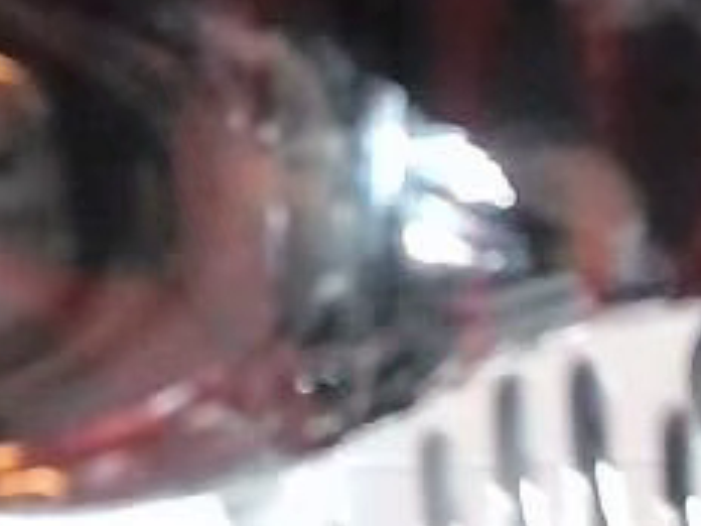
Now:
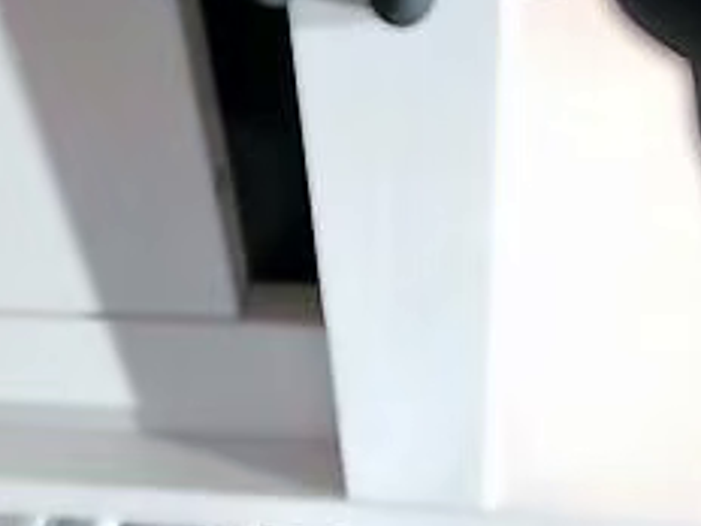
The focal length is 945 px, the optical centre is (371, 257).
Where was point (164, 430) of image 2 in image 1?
out of view
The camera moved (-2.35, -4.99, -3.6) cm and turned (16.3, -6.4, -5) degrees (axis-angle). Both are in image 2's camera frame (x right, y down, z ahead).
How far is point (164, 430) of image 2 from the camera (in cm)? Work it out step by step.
Match in image 1: out of view, so can't triangulate
Depth ≈ 29.4 cm
